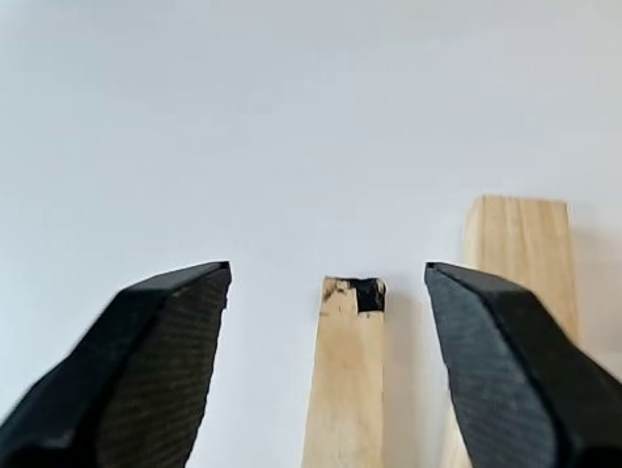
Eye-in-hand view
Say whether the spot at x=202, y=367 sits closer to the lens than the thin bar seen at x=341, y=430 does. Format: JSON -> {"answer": true}
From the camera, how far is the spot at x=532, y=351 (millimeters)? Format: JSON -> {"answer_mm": 58}
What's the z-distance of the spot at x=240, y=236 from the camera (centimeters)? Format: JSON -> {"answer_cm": 18.8}
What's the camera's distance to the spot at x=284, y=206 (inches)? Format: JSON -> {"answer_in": 7.8}
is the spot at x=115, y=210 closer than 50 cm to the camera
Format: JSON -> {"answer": true}
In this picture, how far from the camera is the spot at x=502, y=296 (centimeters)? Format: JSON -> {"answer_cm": 6.9}
